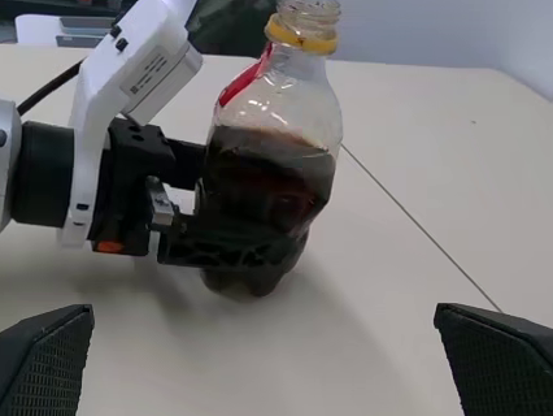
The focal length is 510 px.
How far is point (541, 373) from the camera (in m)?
0.071
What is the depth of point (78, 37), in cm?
89.0
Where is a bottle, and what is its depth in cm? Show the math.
Location: (275, 135)
Edges: (211, 129), (335, 157)
Size in pixels = sqrt((335 - 211)^2 + (157 - 129)^2) = 127 px
Actual size: about 6.9 cm
Depth = focal length * actual size / size in pixels = 510 * 6.9 / 127 = 27.7 cm
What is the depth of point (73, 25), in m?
0.913
